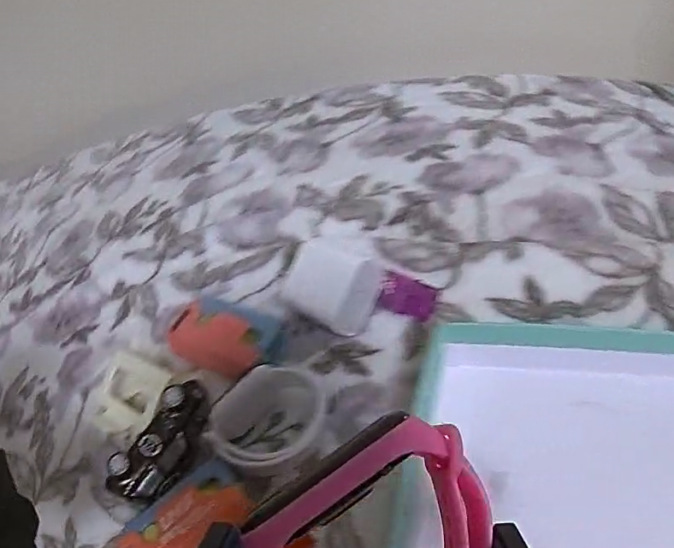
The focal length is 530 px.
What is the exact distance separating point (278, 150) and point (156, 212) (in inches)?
4.59

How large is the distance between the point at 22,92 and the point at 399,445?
2.384 ft

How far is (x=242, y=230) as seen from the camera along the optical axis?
366mm

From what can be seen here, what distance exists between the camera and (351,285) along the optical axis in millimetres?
270

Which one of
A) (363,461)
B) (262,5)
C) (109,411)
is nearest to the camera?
(363,461)

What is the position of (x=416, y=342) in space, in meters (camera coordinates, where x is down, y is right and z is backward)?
(0.035, 0.041, -0.269)

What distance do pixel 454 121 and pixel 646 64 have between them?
0.209 meters

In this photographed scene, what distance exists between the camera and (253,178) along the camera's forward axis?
16.80 inches

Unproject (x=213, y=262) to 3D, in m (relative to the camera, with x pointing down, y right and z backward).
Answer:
(-0.010, -0.085, -0.361)

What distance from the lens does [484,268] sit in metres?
0.281

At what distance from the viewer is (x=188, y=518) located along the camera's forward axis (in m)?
0.211

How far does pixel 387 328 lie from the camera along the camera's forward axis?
0.281 meters

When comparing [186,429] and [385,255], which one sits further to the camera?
[385,255]

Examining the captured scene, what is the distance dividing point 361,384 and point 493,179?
17.3 centimetres

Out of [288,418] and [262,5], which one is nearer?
[288,418]

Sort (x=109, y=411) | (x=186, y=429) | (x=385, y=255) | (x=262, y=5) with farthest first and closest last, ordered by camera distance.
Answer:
(x=262, y=5) > (x=385, y=255) > (x=109, y=411) > (x=186, y=429)

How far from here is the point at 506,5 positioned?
419mm

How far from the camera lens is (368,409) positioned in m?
0.250

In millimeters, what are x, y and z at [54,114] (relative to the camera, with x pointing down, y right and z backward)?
(-233, -371, -613)

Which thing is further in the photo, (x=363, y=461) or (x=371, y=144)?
(x=371, y=144)

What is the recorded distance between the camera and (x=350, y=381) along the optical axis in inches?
10.38

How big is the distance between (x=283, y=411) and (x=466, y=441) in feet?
0.315

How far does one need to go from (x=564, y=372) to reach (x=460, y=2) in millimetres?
359
